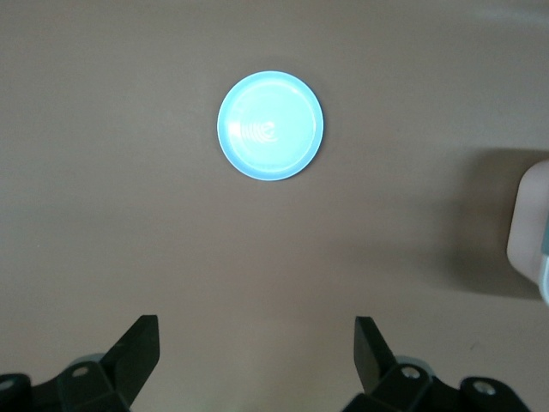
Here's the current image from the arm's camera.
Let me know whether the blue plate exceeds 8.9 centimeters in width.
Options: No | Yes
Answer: Yes
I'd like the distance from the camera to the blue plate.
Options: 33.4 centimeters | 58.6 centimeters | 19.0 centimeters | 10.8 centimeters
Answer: 58.6 centimeters
